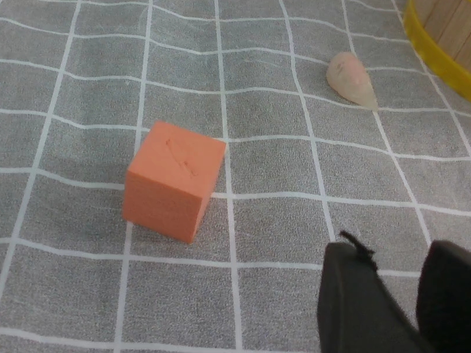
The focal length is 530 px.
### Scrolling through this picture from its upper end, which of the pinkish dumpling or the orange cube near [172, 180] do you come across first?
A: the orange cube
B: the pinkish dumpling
B

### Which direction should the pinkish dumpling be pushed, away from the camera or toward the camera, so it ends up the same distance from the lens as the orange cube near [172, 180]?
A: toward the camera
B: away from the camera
A

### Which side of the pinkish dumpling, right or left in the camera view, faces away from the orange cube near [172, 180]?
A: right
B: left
A

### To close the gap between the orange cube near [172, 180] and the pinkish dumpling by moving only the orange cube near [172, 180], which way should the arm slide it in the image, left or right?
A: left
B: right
B

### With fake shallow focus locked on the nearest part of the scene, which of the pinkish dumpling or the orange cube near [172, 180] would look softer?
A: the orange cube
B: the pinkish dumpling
B

